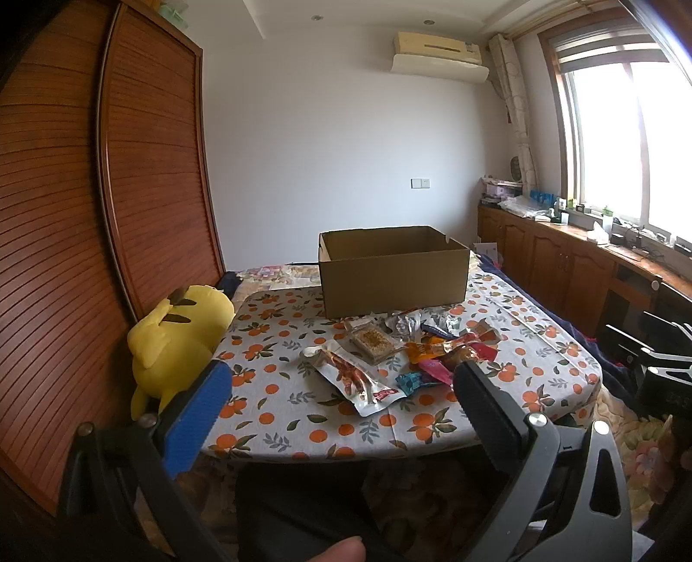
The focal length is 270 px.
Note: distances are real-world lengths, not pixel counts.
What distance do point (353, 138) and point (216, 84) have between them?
4.329ft

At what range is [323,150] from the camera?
1.91 m

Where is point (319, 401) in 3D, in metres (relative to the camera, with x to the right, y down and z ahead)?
(-0.030, 0.144, 0.312)

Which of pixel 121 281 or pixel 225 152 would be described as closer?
pixel 121 281

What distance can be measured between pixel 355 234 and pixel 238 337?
380 millimetres

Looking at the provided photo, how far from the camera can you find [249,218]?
6.899 feet

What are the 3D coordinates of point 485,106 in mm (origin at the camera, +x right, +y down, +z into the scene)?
(1309, -1666, 1734)

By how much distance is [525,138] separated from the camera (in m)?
1.51

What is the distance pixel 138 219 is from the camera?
2.034 ft

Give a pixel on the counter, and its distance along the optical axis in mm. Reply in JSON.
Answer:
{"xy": [302, 428], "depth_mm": 271}

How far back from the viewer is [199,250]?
1.05 metres

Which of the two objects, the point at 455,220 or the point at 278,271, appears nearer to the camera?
the point at 278,271

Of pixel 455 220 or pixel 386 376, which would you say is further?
pixel 455 220

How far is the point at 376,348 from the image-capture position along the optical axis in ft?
1.28

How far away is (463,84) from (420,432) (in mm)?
2619

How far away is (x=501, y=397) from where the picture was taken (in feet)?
0.24

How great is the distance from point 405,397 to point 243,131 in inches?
88.04

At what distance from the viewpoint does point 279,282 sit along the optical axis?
1258mm
